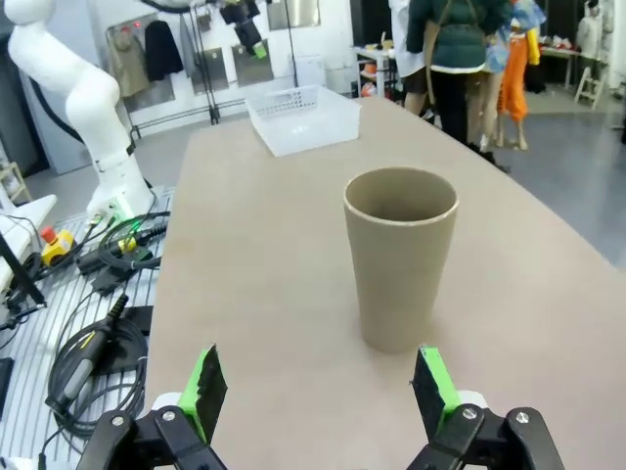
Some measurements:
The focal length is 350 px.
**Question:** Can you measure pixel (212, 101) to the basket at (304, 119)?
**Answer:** 357.3 cm or so.

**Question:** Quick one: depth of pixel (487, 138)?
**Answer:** Depth: 210.7 cm.

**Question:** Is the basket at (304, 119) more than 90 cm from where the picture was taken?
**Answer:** nope

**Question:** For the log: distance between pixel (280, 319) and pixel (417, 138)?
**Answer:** About 53.7 cm, straight-line.

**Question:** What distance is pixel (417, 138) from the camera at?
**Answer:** Around 72.5 cm.

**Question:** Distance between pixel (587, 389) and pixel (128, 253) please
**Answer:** 84.6 cm or so.

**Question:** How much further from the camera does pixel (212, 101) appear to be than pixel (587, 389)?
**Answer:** by 349.0 cm

